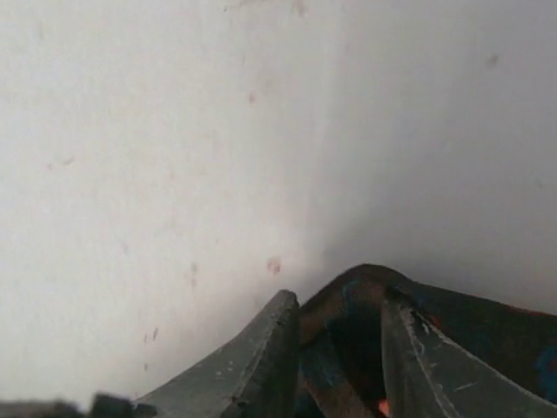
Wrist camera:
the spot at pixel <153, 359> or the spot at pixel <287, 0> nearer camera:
The spot at pixel <287, 0>.
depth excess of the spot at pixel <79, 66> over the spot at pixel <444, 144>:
4 centimeters.
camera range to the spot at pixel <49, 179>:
19 centimeters.
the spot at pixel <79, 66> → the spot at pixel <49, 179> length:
4 centimeters.
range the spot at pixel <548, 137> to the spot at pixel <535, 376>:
5 centimeters.
